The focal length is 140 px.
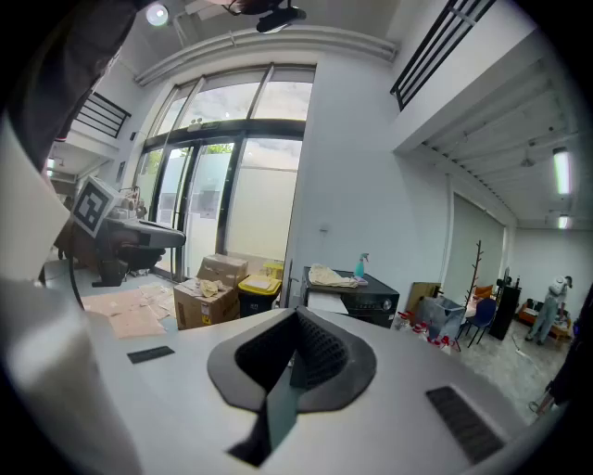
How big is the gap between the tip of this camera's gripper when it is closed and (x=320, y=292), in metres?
0.672

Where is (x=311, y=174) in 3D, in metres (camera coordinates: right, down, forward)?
(0.154, -0.711, 1.480)

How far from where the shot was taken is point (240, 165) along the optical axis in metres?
1.796

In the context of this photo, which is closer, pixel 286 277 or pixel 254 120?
pixel 286 277

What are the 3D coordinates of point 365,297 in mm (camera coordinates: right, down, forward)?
(378, 329, 706)

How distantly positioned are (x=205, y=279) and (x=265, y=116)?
2.432 meters

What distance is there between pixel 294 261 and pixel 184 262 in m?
1.815

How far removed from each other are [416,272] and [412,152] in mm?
1648

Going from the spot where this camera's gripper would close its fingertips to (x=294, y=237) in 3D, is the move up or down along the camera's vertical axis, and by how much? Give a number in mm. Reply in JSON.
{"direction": "up", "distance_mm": 68}

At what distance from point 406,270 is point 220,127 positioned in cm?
335.7

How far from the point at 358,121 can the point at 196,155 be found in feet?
7.929

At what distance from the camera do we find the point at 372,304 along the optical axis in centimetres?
70.3

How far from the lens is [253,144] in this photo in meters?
1.809

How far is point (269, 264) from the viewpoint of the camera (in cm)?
182.0

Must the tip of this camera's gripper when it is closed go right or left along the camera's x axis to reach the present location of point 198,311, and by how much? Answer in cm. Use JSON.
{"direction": "left", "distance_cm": 84.1}

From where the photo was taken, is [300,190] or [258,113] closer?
[300,190]

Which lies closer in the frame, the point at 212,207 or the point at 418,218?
the point at 418,218

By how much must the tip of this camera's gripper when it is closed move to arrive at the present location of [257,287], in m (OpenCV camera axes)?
(-0.394, 0.424, 1.196)

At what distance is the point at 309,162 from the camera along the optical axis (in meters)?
1.472

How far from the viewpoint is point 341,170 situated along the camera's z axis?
147.1 centimetres

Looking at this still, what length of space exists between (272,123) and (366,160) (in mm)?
1400

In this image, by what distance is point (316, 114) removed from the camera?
1438 millimetres

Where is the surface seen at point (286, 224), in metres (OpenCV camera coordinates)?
(-0.146, -0.188, 1.809)

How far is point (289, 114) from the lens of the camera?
1.721m

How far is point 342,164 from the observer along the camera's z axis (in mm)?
1467
